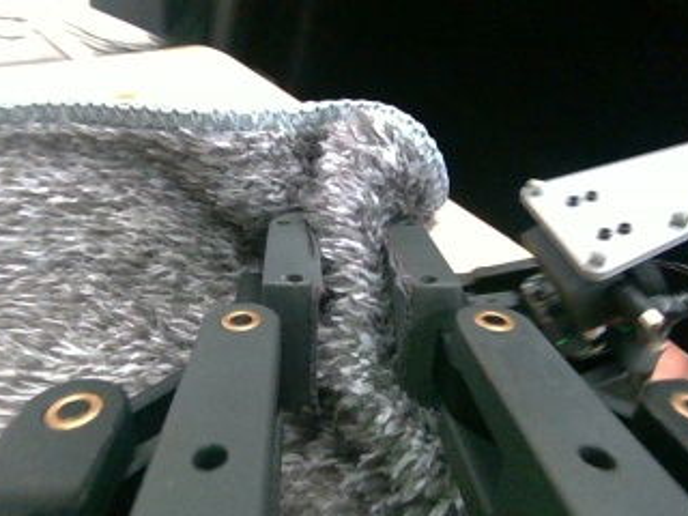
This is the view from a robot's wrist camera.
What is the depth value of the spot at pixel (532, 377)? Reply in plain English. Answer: Depth: 0.062 m.
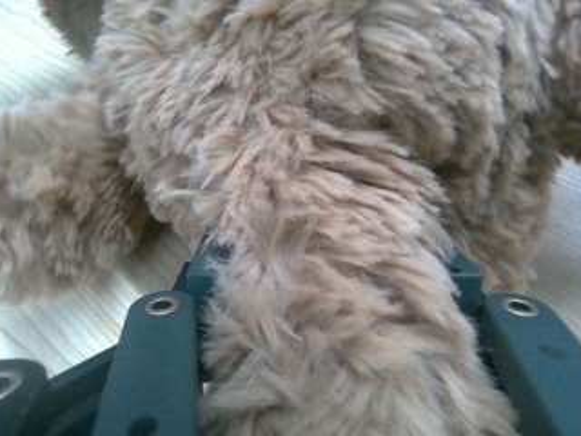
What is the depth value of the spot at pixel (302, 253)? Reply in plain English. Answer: Depth: 0.068 m.
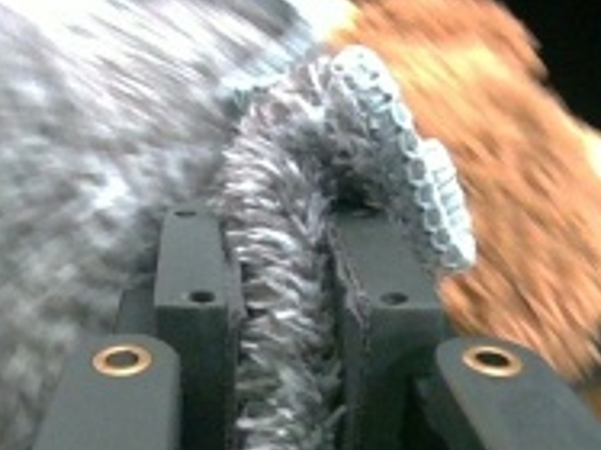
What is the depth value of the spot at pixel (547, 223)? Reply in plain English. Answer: Depth: 0.223 m.
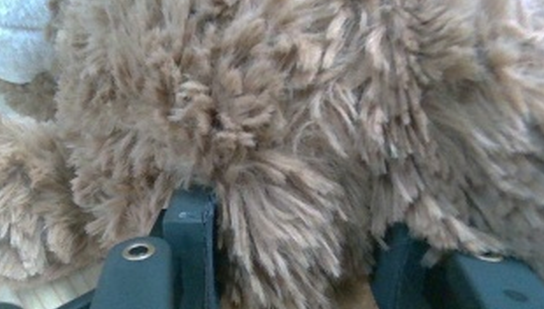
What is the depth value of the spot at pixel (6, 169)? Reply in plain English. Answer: Depth: 0.099 m.
